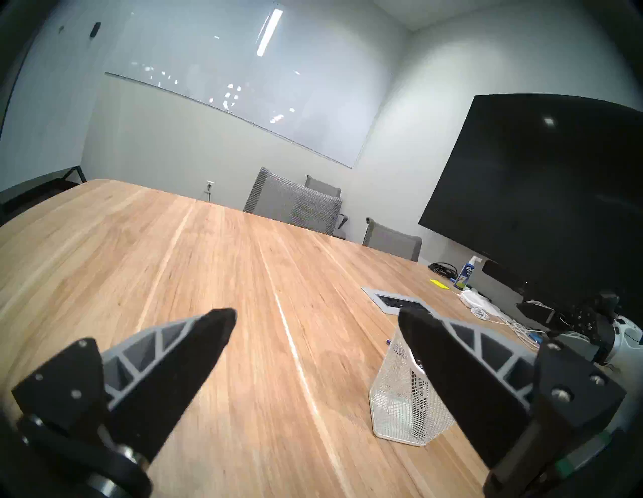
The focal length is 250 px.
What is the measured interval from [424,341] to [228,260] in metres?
0.479

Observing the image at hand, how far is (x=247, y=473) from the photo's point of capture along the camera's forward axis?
16.5cm

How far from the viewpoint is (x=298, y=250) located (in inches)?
29.89

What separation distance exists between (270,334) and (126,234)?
13.70 inches

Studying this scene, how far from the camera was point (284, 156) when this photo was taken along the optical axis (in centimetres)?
255.5

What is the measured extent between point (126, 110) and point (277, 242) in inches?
93.23

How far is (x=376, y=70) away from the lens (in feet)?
8.249

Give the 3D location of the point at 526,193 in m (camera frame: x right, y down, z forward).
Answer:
(1.010, -0.264, 1.059)

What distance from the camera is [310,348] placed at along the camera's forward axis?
35.1 cm

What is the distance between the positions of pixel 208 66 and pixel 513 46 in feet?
8.286

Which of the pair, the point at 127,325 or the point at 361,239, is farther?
the point at 361,239

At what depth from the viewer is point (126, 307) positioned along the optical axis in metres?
0.272

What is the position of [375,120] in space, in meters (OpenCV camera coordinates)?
(0.643, -1.462, 2.703)

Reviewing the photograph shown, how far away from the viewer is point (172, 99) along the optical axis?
78.99 inches

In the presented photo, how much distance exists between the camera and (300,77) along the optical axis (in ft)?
7.576

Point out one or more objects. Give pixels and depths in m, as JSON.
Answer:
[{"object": "holder", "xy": [400, 399], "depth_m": 0.248}]

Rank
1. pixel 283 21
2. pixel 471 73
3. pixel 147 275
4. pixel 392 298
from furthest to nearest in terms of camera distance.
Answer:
pixel 283 21 > pixel 471 73 > pixel 392 298 > pixel 147 275

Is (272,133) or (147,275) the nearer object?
(147,275)
